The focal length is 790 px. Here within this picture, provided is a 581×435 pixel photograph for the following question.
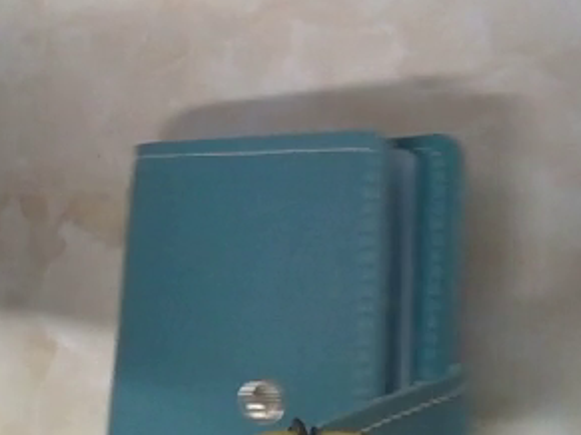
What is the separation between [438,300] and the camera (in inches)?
5.75

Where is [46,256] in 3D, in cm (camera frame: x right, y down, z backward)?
(-6.4, 1.0, -20.9)

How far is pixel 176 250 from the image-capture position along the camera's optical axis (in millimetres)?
167

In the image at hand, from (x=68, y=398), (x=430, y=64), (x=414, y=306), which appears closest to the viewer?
(x=414, y=306)

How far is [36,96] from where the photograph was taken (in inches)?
8.56

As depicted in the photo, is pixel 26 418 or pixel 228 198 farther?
pixel 26 418

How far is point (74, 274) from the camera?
0.20 meters

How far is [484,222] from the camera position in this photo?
159 millimetres

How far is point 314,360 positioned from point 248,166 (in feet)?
0.13

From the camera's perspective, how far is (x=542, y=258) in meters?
0.15

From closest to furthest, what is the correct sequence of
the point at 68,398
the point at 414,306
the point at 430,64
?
the point at 414,306, the point at 430,64, the point at 68,398

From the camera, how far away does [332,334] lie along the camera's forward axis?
0.15 meters

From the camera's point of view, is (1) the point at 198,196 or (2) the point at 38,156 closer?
(1) the point at 198,196

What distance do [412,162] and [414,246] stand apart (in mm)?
16

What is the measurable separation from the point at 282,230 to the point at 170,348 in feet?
0.12

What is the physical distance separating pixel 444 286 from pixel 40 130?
124 mm

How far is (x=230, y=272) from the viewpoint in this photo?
6.27 inches

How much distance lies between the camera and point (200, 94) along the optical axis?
0.19 meters

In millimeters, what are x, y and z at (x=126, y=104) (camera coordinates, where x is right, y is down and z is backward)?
(-42, -29, -203)

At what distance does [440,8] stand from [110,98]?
89 millimetres

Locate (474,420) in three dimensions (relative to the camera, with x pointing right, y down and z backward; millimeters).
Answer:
(36, 40, -156)

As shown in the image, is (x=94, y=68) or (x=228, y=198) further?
(x=94, y=68)
